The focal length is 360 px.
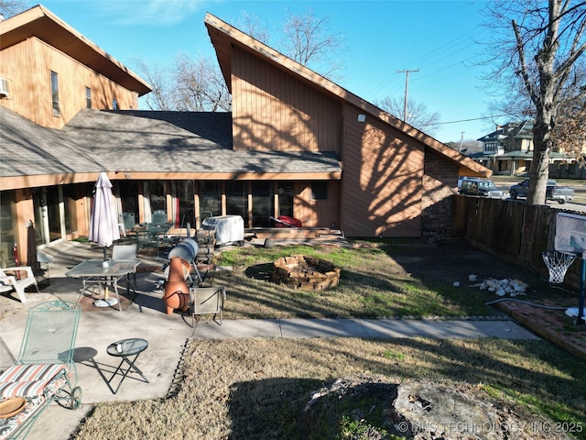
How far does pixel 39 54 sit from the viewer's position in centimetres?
1359

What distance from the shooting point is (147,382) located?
16.5 ft

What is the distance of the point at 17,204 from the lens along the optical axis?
9.70m

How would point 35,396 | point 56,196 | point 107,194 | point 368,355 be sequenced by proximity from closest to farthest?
point 35,396, point 368,355, point 107,194, point 56,196

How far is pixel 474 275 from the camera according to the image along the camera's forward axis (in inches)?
407

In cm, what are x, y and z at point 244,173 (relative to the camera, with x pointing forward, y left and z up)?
(1442, 191, 184)

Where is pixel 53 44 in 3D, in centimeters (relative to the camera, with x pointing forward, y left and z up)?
(1434, 948, 694)

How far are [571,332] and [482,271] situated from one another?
14.2 feet

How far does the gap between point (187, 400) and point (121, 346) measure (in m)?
1.22

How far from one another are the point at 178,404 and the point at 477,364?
14.7ft

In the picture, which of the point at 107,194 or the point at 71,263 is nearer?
the point at 107,194

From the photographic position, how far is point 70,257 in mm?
11523

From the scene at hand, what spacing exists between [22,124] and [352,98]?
1198 cm

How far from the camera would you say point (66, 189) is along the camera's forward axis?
13914 millimetres

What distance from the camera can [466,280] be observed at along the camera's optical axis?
10055 mm

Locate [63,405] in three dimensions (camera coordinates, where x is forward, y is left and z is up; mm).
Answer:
(4500, 2848, -2302)

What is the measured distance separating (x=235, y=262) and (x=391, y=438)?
8.55m

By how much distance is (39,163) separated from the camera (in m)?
10.1

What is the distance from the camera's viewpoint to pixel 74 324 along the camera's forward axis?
203 inches

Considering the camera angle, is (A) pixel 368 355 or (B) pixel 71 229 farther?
(B) pixel 71 229

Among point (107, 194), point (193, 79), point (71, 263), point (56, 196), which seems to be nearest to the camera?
point (107, 194)

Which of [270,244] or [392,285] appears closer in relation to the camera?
[392,285]

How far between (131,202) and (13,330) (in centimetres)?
1037
